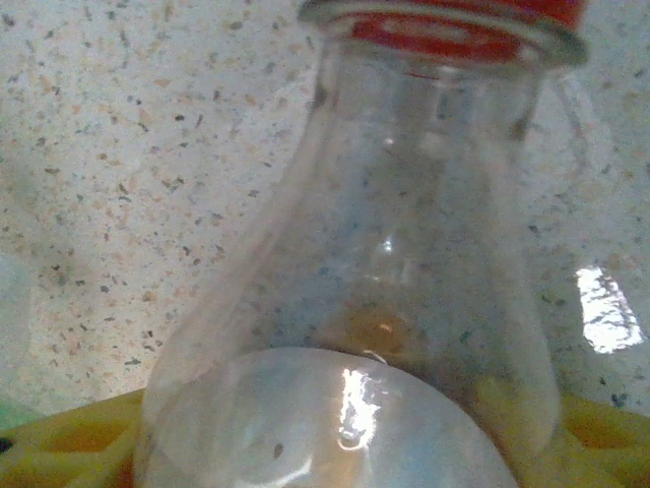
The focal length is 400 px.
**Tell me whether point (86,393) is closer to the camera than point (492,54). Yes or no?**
no

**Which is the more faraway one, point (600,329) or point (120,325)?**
point (120,325)

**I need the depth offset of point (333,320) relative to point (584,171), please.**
0.020 m

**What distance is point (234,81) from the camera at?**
0.085 m

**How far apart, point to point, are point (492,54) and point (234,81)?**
0.052 m

